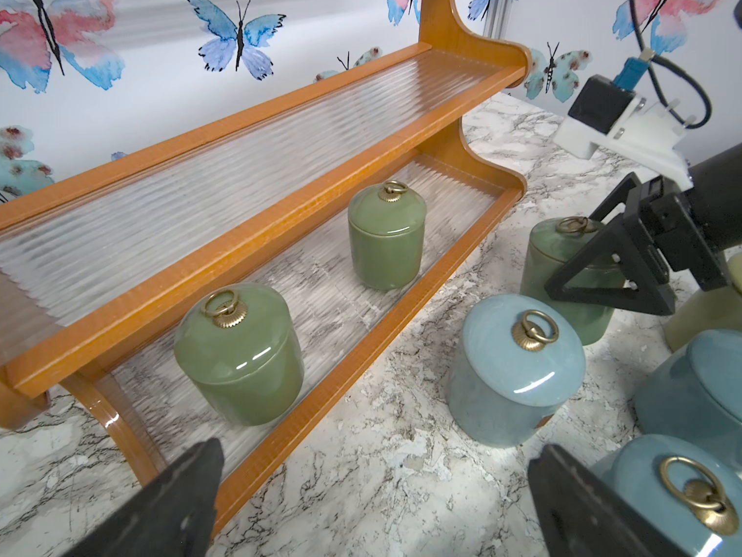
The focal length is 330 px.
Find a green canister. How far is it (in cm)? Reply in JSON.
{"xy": [238, 354], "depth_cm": 20.0}
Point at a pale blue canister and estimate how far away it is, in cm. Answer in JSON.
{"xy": [681, 488], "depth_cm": 16.3}
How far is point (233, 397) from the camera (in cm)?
21.1
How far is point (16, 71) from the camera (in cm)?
37.3
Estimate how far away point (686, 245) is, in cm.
20.2
